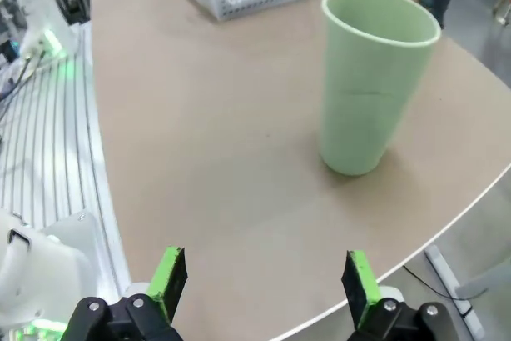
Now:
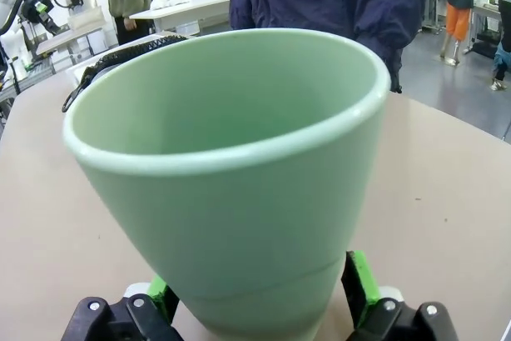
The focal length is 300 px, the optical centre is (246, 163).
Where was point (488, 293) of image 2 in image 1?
[473, 163]
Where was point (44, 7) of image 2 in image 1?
out of view
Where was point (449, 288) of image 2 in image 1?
[450, 151]
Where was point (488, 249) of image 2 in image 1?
[479, 141]
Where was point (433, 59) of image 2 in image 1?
[484, 11]
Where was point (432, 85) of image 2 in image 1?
[477, 35]
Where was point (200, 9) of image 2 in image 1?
out of view
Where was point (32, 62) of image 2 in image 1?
out of view
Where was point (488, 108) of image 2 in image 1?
out of view
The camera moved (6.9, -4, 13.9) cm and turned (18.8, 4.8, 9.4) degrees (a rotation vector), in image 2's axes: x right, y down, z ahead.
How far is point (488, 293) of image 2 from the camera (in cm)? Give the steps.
Match in image 1: (473, 163)
Lens distortion: too large to triangulate
Depth by eye: about 14.9 cm
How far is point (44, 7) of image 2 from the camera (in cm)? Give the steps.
Match in image 1: out of view, so can't triangulate
Depth by eye: about 63.2 cm
